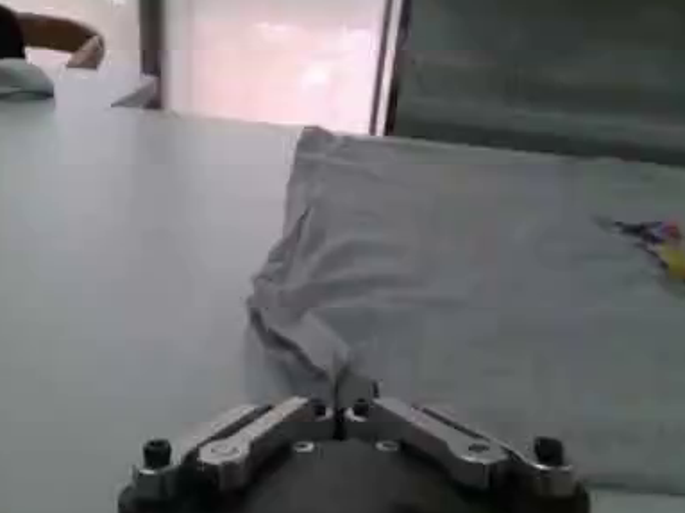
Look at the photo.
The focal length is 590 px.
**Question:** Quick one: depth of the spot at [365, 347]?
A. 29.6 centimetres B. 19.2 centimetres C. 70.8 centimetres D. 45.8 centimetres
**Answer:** A

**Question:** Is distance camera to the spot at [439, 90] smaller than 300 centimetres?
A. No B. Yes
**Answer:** B

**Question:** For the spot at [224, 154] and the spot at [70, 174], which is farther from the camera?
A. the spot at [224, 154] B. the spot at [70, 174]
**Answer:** A

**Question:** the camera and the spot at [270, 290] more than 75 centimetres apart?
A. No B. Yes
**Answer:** A

